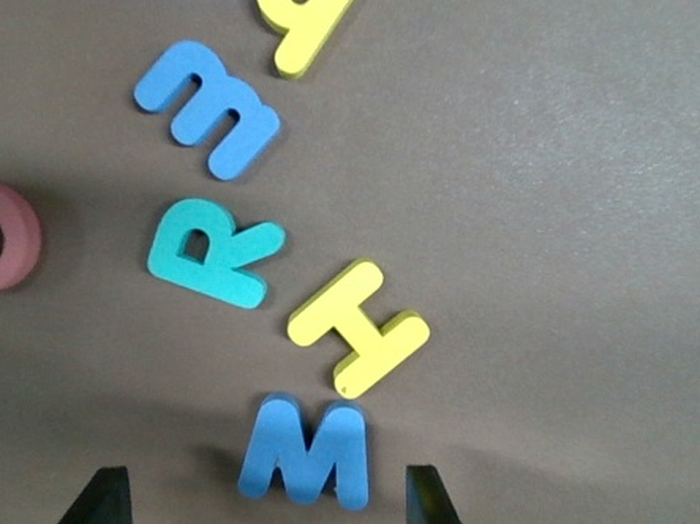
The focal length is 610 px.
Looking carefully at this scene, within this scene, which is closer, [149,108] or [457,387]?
[149,108]

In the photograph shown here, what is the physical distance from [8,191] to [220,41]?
0.07 metres

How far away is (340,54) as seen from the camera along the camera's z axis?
169 mm

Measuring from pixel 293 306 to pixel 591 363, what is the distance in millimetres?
89

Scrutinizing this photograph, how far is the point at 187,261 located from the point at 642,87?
134 millimetres

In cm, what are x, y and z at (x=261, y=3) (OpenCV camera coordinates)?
(-2.3, -6.8, 15.9)

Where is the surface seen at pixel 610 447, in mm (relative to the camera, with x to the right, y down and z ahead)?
(77, 55, 187)

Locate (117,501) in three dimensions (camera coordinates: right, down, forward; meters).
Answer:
(-0.055, 0.057, 0.140)

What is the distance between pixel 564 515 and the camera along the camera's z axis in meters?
0.19

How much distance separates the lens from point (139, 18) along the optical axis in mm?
166

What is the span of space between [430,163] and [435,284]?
35mm

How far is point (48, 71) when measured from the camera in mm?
167

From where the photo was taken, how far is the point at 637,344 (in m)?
0.18

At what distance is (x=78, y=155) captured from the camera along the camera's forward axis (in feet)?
0.56

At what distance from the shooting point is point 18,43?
16.5cm

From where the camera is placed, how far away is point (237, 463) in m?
0.18

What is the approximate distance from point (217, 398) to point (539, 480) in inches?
3.94

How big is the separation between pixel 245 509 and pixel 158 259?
0.08 m

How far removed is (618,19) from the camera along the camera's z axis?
0.17 m

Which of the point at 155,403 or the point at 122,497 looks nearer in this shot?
the point at 122,497

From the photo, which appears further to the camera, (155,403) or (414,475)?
(155,403)
